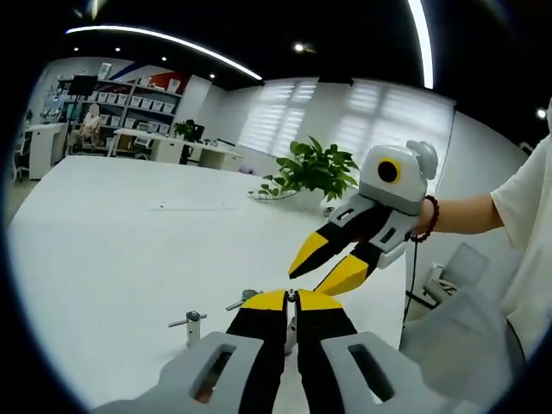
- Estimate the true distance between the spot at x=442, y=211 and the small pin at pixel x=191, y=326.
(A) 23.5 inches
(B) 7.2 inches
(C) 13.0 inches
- (C) 13.0 inches
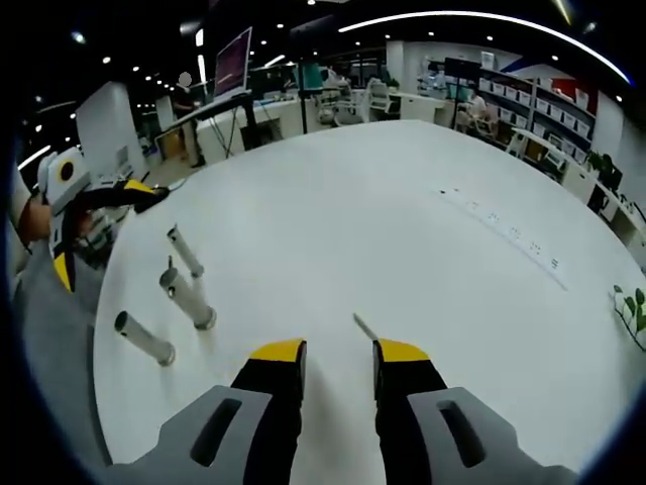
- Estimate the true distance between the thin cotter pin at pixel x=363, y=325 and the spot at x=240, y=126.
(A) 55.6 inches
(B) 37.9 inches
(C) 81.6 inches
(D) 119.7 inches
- (C) 81.6 inches
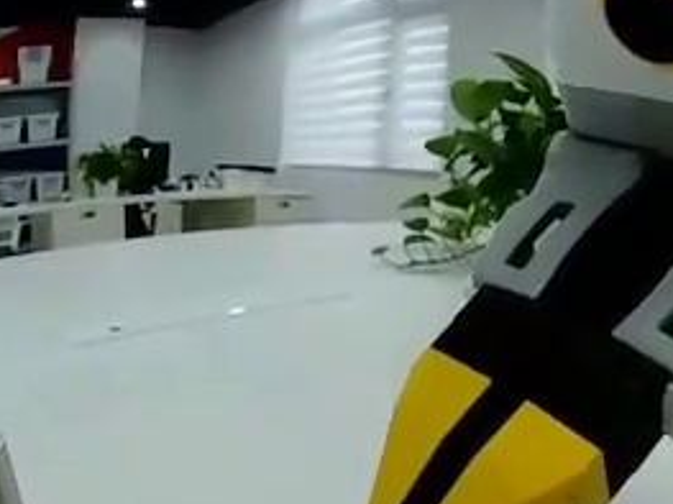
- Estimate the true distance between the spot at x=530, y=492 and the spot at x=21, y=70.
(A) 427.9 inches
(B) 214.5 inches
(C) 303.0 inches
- (B) 214.5 inches
